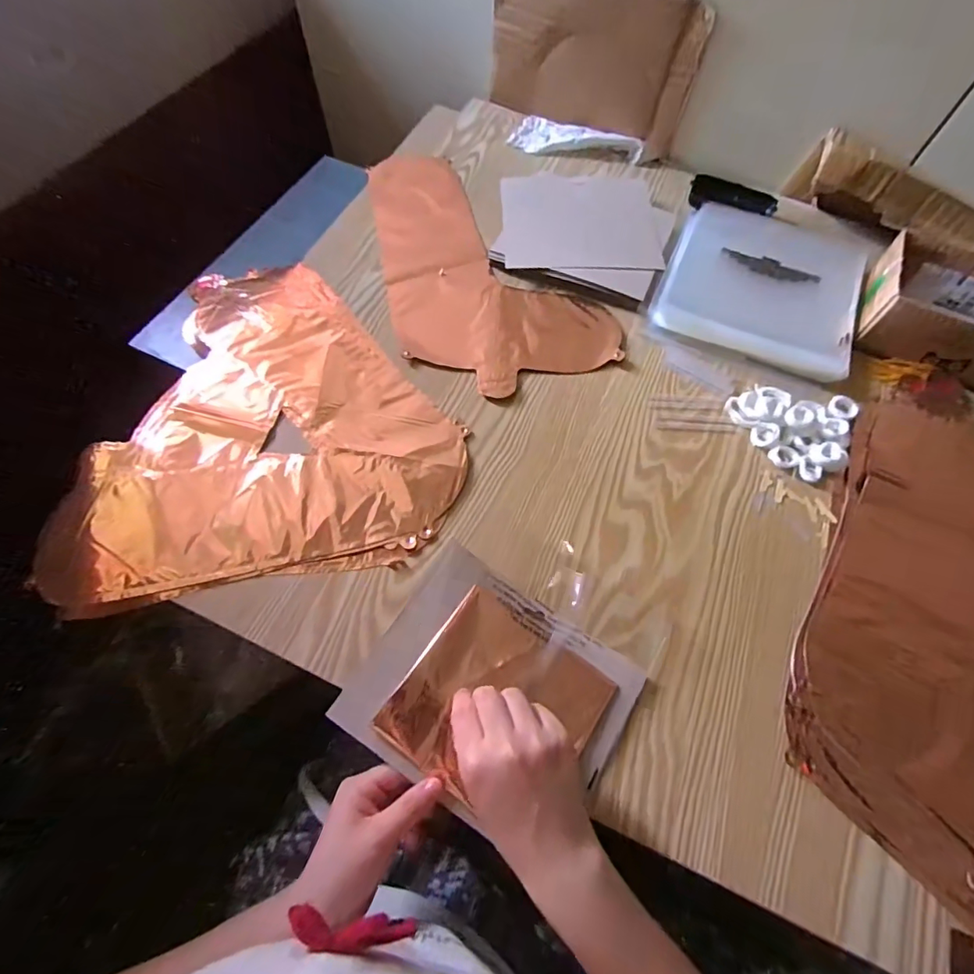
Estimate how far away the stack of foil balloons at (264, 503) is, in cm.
50.2
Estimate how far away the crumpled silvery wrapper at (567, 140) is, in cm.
68.9
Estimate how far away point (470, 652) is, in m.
0.385
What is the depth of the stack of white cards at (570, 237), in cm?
60.6
